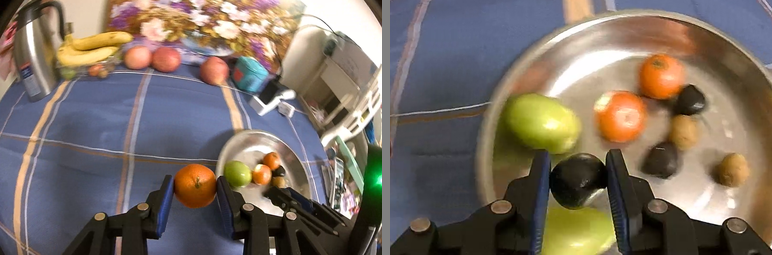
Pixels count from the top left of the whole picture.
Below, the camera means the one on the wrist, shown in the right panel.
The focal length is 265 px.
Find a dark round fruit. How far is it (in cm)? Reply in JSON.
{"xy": [576, 179], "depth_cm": 10.4}
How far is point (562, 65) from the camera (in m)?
0.218
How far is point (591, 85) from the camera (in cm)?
21.9
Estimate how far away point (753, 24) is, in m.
0.234
